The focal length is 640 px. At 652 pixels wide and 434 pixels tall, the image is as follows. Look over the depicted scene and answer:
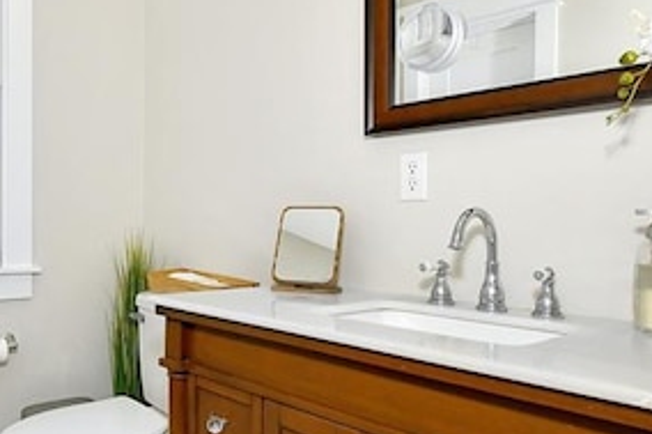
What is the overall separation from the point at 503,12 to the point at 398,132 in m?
0.34

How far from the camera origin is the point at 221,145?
82.8 inches

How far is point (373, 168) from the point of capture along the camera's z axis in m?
1.69

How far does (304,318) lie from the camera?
1206 mm

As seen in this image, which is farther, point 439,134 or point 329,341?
point 439,134

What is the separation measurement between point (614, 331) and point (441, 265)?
1.21ft

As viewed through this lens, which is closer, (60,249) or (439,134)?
(439,134)

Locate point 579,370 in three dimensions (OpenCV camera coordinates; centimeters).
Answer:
(29, 19, 87)

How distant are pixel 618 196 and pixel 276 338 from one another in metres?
0.69

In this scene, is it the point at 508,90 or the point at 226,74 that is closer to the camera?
the point at 508,90

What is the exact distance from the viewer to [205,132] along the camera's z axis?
2.16 metres

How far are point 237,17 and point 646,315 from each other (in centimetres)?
140

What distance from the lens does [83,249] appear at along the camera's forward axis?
2.24 m

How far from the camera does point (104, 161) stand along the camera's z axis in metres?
2.30

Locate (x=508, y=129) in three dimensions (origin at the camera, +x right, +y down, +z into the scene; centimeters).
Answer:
(36, -18, 147)

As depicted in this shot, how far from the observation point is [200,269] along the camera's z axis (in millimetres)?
2171

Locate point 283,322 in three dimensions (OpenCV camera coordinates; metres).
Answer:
(-0.08, 0.19, 1.14)

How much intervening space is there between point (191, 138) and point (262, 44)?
45cm

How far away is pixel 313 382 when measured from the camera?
1.11 meters

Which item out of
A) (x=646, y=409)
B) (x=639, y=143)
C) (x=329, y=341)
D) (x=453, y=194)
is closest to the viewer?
(x=646, y=409)

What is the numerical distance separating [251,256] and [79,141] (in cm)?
80

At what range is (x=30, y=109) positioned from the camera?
2064 mm

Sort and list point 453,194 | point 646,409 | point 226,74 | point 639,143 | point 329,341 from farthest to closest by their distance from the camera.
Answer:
point 226,74 > point 453,194 > point 639,143 > point 329,341 > point 646,409
